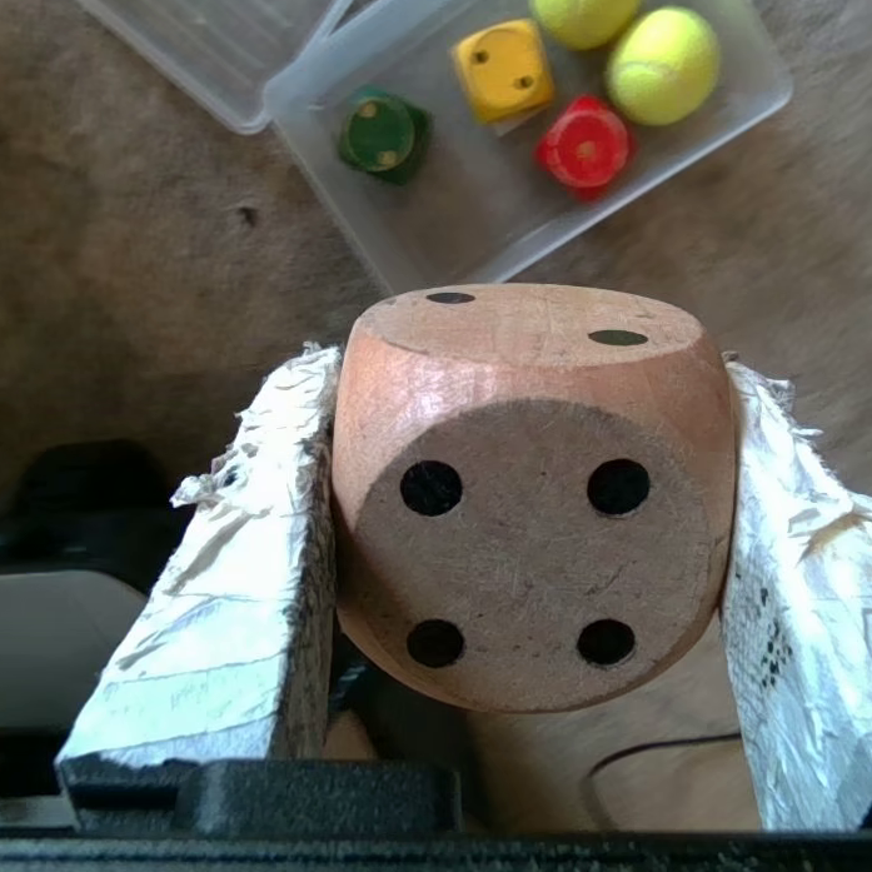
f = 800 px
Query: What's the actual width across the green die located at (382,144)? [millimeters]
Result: Approximately 55 mm.
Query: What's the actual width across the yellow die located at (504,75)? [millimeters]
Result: Approximately 53 mm.
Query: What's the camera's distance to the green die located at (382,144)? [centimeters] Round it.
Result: Approximately 51 cm.
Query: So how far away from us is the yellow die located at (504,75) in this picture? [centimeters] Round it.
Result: Approximately 49 cm.
